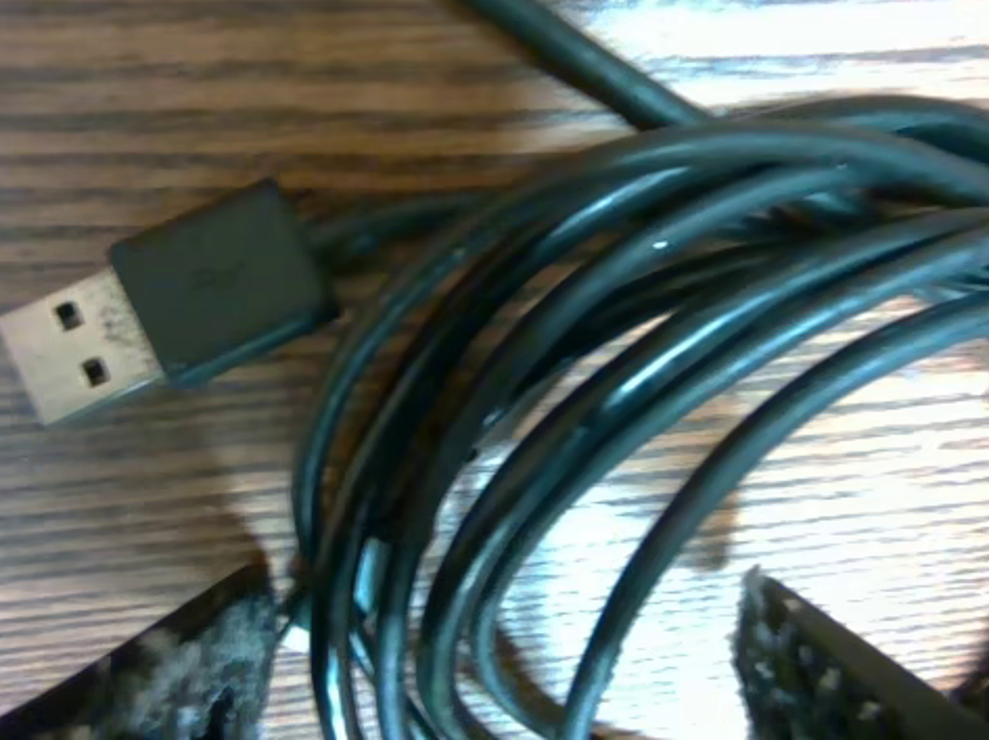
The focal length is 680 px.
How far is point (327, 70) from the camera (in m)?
0.068
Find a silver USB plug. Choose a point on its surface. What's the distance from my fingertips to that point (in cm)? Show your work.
Where the fingertips would meet: pixel (507, 606), depth ≈ 9.5 cm
Silver USB plug: pixel (74, 335), depth ≈ 7.3 cm
Forward = object depth − fingertip depth = 7.3 − 9.5 = -2.2 cm
Right of the fingertips ≈ -4.7 cm
Down from the fingertips ≈ -3.7 cm
Distance = √(forward² + right² + down²) = √((-2.2)² + (-4.7)² + (-3.7)²) = 6.4 cm
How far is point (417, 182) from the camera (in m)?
0.074
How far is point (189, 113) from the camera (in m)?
0.068
